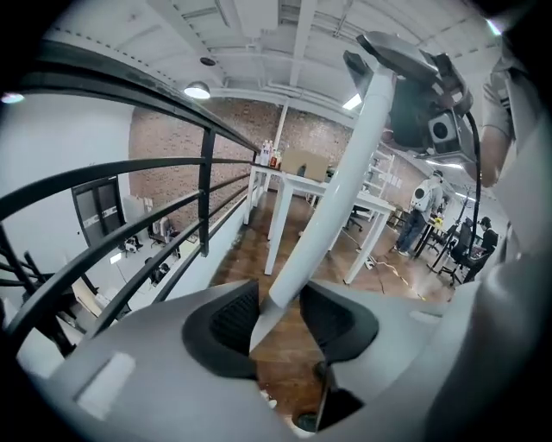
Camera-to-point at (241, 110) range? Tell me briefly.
Roughly 2.86 metres from the viewpoint.

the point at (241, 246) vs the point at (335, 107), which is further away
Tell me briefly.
It would be the point at (335, 107).

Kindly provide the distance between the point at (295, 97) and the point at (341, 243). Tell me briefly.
Around 3.65 metres, point to point.

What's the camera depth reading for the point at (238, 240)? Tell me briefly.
Maybe 1.31 metres.

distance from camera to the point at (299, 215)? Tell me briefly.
About 2.42 metres.

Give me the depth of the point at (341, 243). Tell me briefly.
It's roughly 1.74 metres from the lens.

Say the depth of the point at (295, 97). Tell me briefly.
I'd say 2.70 metres.

